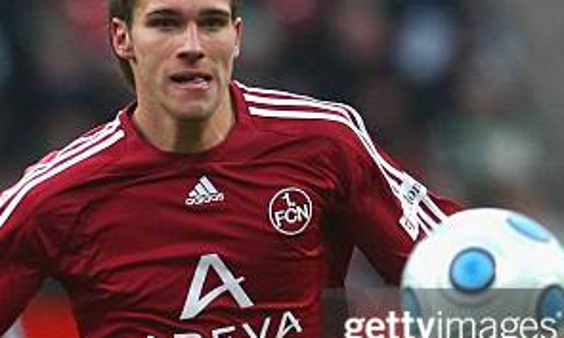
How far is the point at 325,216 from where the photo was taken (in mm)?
11549

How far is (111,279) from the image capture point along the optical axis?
37.1 ft

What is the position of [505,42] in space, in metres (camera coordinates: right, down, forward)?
(1.58, -0.89, 32.88)

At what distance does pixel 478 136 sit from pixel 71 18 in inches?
109

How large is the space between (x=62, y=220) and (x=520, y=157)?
742 inches

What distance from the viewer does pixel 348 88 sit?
2952 cm

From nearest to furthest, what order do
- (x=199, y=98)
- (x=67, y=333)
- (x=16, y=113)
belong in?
(x=199, y=98)
(x=67, y=333)
(x=16, y=113)

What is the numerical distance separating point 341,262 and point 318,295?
0.28 m

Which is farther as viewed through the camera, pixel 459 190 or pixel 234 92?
pixel 459 190

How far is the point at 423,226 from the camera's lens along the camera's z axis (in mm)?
11693

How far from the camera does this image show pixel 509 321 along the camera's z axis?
1109 centimetres

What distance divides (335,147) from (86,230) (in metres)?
0.67

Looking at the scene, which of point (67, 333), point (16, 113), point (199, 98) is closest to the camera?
point (199, 98)

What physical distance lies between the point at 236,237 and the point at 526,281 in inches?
28.7

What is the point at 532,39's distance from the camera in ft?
116

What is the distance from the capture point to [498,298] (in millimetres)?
11099

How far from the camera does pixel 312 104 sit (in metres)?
11.6

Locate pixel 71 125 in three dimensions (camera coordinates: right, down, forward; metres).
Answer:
(-1.28, -0.27, 28.12)

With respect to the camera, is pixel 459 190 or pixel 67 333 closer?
pixel 67 333

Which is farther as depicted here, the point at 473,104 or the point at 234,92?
the point at 473,104

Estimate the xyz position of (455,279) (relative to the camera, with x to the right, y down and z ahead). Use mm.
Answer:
(415, 265, 11075)

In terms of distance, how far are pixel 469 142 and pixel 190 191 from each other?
730 inches

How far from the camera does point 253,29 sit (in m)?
30.3
